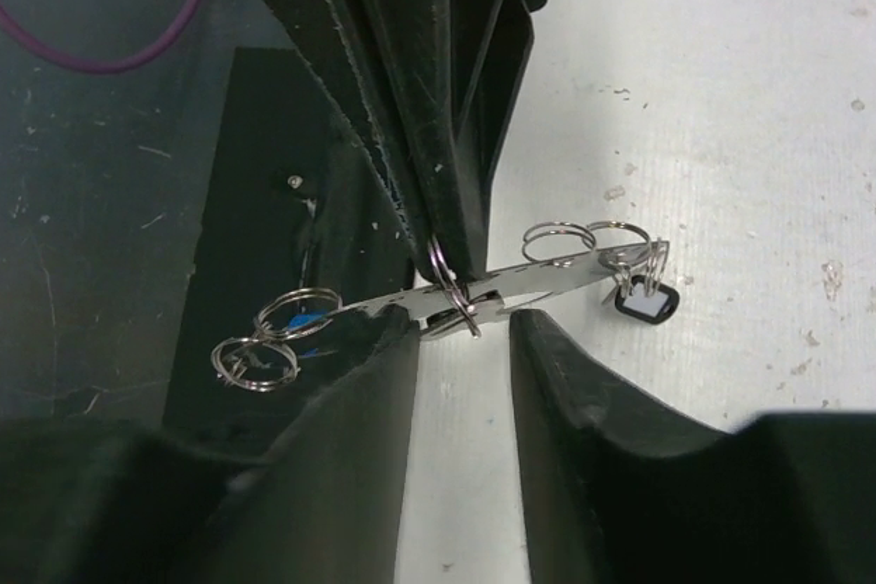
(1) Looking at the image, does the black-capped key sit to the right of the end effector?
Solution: Yes.
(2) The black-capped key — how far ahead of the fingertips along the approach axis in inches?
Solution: 4.1 in.
